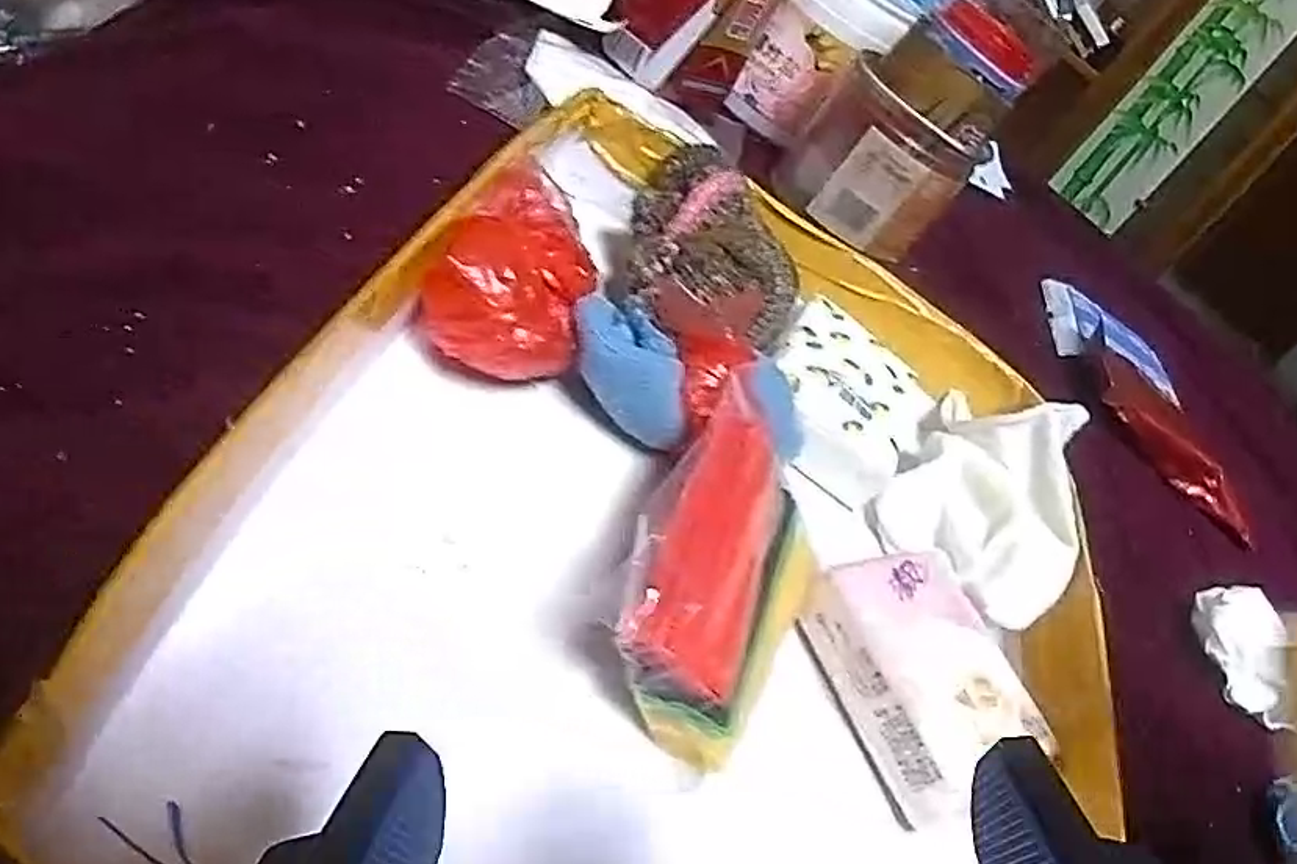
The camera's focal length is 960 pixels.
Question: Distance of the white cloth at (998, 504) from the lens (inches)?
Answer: approx. 12.5 inches

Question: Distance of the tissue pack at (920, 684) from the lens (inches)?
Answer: approx. 9.8 inches

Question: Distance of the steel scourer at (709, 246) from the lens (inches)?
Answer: approx. 11.9 inches

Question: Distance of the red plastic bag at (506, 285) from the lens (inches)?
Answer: approx. 9.6 inches

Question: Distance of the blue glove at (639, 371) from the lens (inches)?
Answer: approx. 10.3 inches

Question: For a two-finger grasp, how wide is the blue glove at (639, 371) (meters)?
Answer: approx. 0.029 meters

